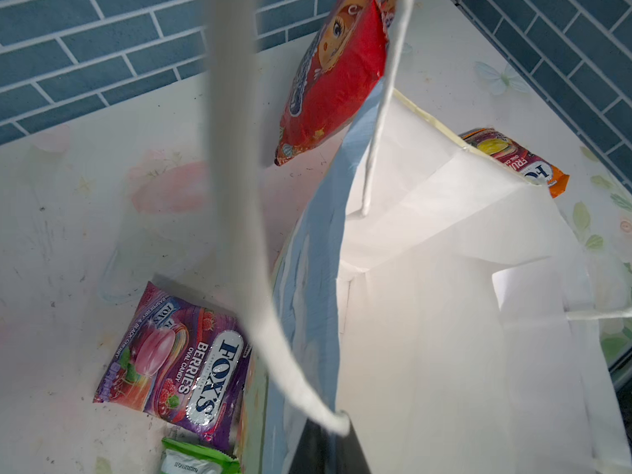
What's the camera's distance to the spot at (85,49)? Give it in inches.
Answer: It's roughly 17.3 in from the lens.
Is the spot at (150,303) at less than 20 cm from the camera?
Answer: no
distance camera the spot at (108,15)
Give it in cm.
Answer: The camera is 42.5 cm from the spot at (108,15).
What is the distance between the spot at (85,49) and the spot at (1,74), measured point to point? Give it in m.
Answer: Just about 0.107 m.
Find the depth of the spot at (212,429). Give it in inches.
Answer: Around 12.1 in.
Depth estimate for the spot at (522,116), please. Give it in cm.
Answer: 53.7 cm, roughly.
